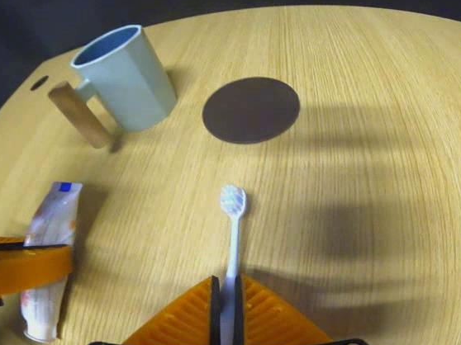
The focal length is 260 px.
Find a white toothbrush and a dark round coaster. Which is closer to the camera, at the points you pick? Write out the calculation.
White toothbrush: pixel (233, 196), depth ≈ 18.5 cm
Dark round coaster: pixel (251, 108), depth ≈ 23.9 cm
Depths: 18.5 < 23.9
Closer: white toothbrush
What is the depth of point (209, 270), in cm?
16.4
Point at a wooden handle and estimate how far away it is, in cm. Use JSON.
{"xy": [64, 97], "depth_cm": 17.2}
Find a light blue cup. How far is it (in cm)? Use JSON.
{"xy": [116, 63], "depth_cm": 18.2}
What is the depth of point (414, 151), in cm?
17.2
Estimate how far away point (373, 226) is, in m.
0.15
